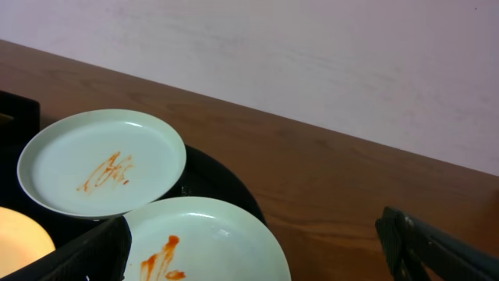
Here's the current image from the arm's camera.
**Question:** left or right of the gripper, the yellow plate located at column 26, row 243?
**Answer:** left

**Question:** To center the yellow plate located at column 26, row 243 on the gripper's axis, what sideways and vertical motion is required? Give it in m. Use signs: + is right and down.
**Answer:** [-0.197, 0.106]

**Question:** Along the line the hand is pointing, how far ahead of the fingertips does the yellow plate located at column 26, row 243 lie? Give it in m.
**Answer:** 0.092

